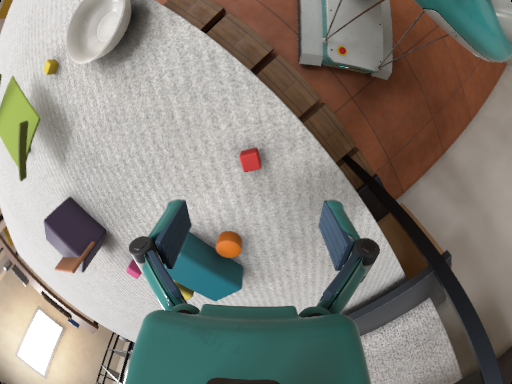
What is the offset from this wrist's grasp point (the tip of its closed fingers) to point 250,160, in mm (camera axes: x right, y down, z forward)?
(-6, -54, 100)

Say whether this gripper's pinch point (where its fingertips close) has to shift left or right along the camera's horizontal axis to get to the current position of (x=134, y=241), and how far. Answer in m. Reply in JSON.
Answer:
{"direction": "left", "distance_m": 0.067}

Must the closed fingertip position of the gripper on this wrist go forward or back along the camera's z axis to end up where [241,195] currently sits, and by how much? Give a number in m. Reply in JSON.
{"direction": "forward", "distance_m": 0.153}

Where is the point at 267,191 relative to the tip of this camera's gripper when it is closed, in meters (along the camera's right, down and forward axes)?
(0.018, -0.016, 0.149)

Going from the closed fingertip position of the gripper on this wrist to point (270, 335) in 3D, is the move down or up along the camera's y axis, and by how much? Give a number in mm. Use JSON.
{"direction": "down", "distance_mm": 24}

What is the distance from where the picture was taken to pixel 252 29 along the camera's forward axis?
26.87 inches

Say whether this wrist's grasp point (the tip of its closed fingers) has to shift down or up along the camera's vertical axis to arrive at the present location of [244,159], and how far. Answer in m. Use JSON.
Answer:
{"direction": "up", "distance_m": 0.056}

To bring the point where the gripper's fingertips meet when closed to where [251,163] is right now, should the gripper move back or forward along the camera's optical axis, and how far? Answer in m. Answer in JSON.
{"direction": "forward", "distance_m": 0.102}

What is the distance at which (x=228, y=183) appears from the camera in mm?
279

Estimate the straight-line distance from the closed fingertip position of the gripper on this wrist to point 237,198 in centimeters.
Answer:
15.9

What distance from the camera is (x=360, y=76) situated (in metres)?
0.842

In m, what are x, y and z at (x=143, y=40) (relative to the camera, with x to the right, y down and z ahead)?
(-0.151, -0.204, 0.170)

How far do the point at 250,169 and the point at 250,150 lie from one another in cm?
2.5

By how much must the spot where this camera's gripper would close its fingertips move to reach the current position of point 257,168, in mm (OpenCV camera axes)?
(3, -45, 105)

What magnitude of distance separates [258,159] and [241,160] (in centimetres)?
2.1

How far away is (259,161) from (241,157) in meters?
0.023

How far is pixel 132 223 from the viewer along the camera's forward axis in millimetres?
326

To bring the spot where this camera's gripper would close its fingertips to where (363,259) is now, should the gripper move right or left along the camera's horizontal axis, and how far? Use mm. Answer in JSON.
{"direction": "right", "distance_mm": 56}

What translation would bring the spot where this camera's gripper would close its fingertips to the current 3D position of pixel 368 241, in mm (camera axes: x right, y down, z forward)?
(62, 11, -47)

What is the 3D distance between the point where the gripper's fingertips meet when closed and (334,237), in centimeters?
5.7
